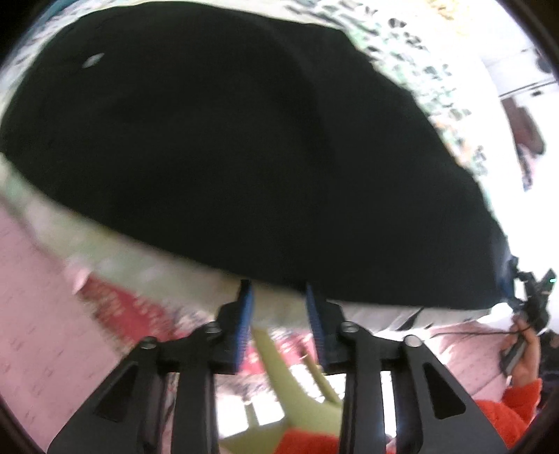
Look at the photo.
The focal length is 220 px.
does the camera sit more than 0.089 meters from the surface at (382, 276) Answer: Yep
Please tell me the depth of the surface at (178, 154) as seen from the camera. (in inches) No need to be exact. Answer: 5
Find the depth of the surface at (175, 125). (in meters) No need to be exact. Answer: 0.11
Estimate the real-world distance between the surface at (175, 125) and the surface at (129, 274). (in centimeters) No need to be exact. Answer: 10
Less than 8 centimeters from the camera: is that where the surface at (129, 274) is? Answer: Nope
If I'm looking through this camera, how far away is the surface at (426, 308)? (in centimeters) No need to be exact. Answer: 18
